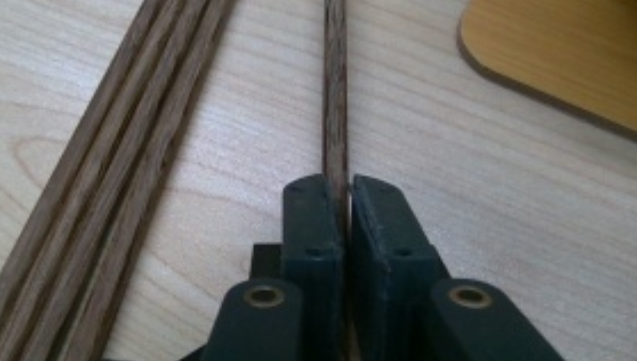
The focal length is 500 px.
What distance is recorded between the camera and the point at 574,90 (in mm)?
127

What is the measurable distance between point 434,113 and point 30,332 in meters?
0.110

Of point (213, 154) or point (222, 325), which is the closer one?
point (222, 325)

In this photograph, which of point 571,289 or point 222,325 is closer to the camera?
point 222,325

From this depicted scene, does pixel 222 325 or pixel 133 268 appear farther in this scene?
pixel 133 268

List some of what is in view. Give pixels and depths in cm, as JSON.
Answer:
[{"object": "single dark wooden chopstick", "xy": [334, 49], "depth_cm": 13.1}, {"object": "light wooden coaster", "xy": [613, 71], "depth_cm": 12.8}]

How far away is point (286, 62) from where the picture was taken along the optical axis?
0.133 m

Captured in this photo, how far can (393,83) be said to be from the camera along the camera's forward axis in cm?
13.1

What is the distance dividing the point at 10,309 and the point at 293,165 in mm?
75

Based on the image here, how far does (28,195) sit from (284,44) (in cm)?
7.7

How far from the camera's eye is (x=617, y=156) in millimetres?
125

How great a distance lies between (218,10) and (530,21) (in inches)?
3.28

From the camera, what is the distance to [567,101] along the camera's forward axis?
126 mm

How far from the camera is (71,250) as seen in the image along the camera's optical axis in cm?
11.4

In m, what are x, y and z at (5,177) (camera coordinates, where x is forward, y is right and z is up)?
(0.123, -0.080, 0.001)

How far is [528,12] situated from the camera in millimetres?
134

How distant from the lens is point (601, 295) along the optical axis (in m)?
0.114

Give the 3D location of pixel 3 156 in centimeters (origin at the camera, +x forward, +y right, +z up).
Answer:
(12.5, -8.2, 0.6)
